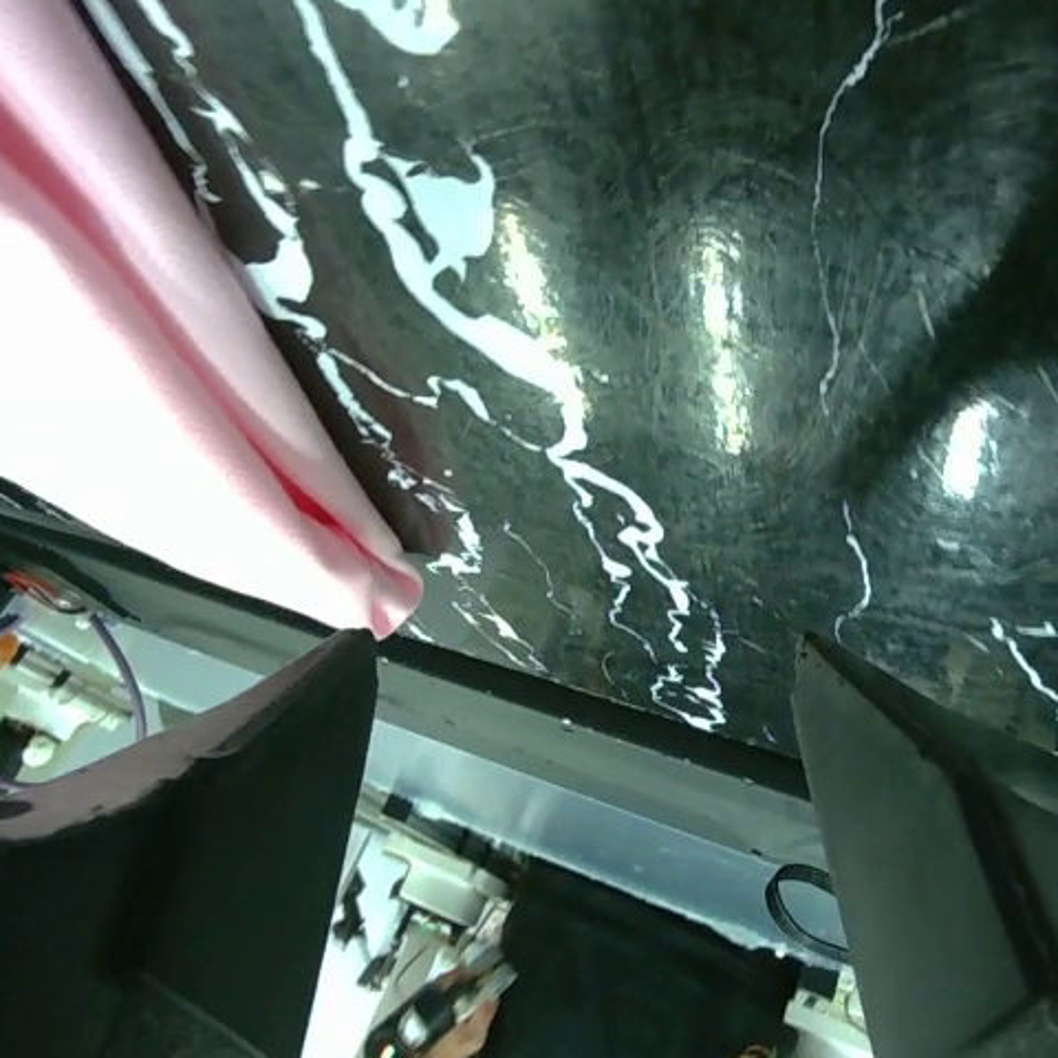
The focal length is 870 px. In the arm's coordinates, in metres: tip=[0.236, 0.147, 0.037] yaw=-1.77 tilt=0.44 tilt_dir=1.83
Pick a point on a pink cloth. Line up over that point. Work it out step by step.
Pink cloth: pixel (5, 122)
Where the gripper would land: (648, 500)
Offset right in the picture ~ -0.092 m
Offset up in the picture ~ 0.066 m
Picture right, in the arm's axes = (cos(yaw), sin(yaw)) = (cos(-1.77), sin(-1.77)) = (-0.198, -0.980)
Picture up, in the arm's axes = (-sin(yaw), cos(yaw)) = (0.980, -0.198)
Move = offset right * picture right + offset up * picture up = -0.092 * (-0.198, -0.980) + 0.066 * (0.980, -0.198) = (0.083, 0.077) m
Goal = tip + move = (0.236, 0.147) + (0.083, 0.077) = (0.319, 0.224) m
Length of the move = sqrt(0.083**2 + 0.077**2) = 0.113 m
Lined up to begin with (within 0.02 m)? 0.113 >= 0.02, so no
